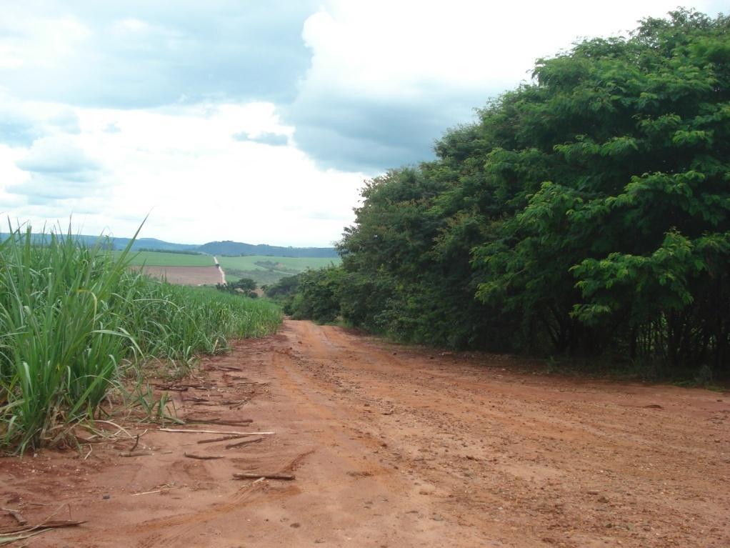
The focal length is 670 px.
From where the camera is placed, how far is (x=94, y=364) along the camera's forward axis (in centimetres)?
568

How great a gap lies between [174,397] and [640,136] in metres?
8.57

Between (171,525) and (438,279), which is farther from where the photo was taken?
(438,279)

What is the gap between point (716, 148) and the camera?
1073 cm

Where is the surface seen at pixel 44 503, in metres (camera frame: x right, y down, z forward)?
(-1.99, 1.42, 4.17)

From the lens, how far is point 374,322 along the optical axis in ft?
113

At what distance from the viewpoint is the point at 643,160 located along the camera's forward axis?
36.9 ft

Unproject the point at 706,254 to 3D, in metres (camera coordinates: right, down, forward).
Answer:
(5.03, -0.28, 9.89)

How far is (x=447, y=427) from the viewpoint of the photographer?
6961 mm

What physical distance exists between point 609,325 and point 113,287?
10.5 metres

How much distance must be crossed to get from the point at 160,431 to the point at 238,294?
929 inches

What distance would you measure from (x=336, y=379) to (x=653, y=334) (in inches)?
270

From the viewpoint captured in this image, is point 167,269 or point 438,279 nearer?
point 167,269

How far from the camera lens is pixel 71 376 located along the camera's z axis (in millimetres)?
5477

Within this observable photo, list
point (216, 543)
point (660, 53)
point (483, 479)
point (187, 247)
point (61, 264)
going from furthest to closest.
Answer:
1. point (187, 247)
2. point (660, 53)
3. point (61, 264)
4. point (483, 479)
5. point (216, 543)

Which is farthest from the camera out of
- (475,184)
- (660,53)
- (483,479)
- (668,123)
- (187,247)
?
(187,247)

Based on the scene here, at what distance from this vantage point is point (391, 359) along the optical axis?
53.4ft

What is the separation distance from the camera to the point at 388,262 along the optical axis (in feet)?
60.6

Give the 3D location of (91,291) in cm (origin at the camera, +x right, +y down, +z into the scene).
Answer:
(-233, 15, 573)

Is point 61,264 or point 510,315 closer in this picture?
point 61,264

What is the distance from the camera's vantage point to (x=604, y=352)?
14.8 meters

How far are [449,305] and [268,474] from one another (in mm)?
11890

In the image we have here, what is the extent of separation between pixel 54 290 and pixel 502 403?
571cm
